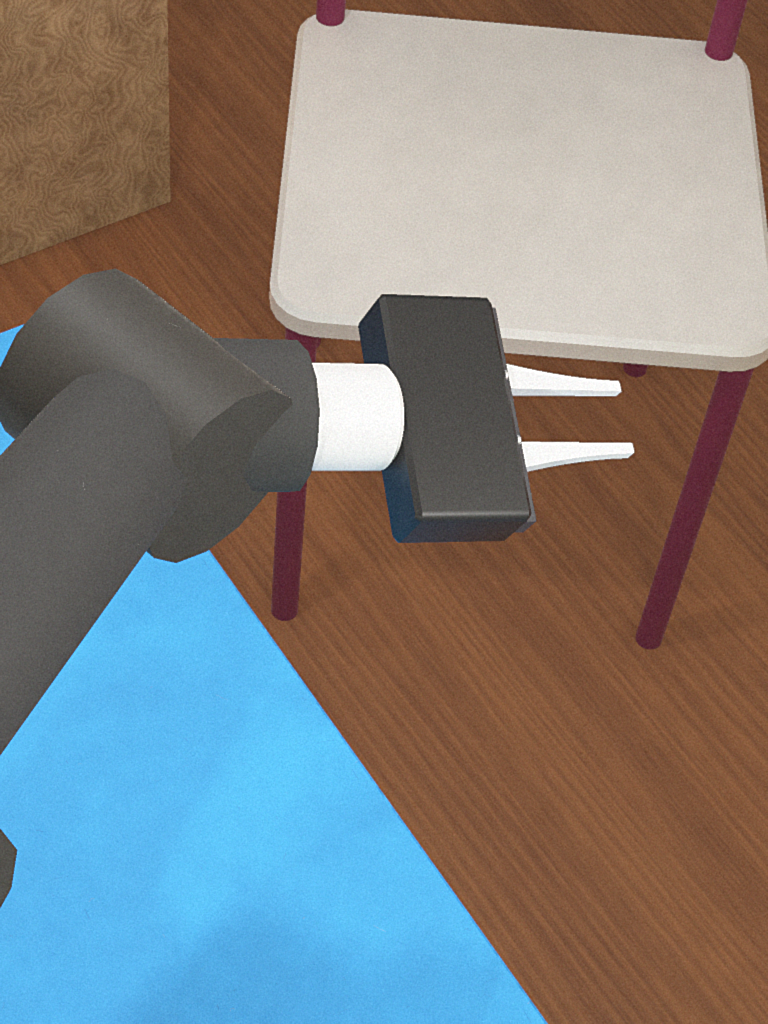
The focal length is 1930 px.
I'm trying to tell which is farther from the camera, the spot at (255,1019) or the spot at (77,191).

the spot at (77,191)

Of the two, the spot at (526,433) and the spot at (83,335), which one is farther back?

the spot at (526,433)

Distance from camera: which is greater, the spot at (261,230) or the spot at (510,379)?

the spot at (261,230)

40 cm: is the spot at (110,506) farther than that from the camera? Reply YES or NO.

YES

